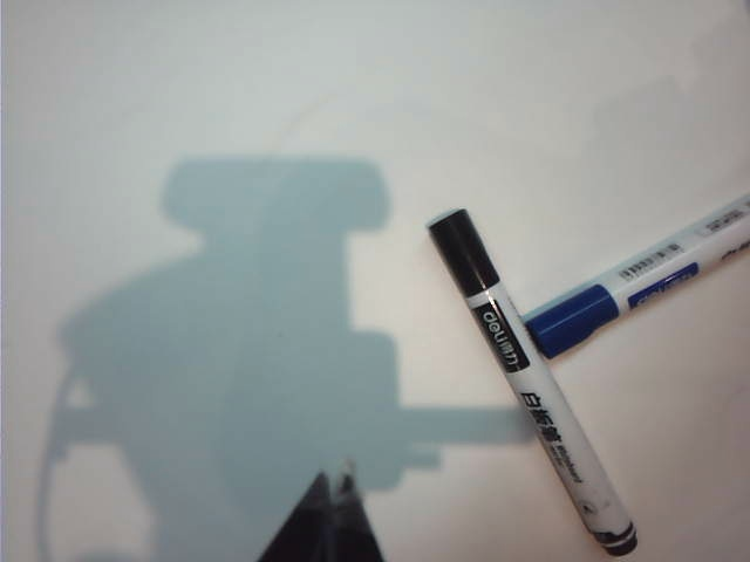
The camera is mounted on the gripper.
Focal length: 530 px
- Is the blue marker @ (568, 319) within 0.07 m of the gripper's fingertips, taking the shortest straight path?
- nope
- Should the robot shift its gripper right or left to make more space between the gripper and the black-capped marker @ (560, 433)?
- left
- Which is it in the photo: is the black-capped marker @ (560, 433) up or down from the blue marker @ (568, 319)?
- down
